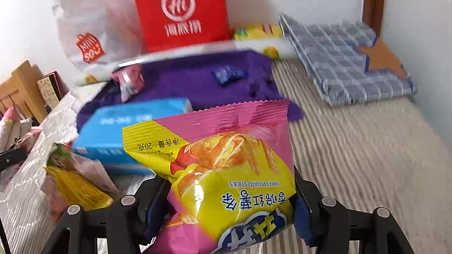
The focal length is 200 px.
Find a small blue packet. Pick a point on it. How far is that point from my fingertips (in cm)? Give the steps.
Where the fingertips would meet: at (230, 166), depth ~ 12.9 cm
Small blue packet: at (224, 75), depth ~ 36.9 cm
Ahead = object depth - fingertip depth = 36.9 - 12.9 = 24.0 cm
Right of the fingertips ~ -1.1 cm
Down from the fingertips ~ -10.5 cm
Total distance = sqrt(ahead**2 + right**2 + down**2) = sqrt(24.0**2 + (-1.1)**2 + (-10.5)**2) = 26.2 cm
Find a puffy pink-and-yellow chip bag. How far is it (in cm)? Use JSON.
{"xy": [225, 160], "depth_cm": 8.2}
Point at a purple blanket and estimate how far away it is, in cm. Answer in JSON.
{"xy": [186, 77], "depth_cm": 41.0}
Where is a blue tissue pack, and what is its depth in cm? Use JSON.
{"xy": [99, 140], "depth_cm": 19.7}
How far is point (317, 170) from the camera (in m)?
0.20
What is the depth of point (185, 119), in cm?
9.7
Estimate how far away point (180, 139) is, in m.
0.10
